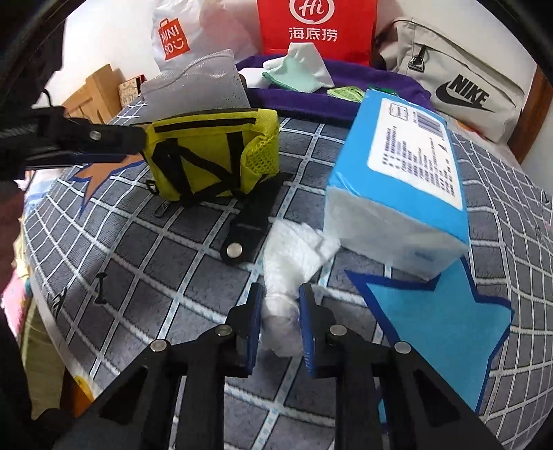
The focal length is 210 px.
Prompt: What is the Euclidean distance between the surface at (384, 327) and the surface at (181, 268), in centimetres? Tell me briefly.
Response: Looks like 14.1 cm.

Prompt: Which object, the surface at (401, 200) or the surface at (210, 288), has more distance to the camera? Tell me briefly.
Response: That's the surface at (210, 288).

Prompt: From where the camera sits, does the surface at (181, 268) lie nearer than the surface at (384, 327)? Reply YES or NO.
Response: NO

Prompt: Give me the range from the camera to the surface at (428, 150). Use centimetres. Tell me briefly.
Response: 11.0 cm or so.

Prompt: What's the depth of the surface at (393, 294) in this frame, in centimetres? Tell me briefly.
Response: Roughly 12.1 cm.

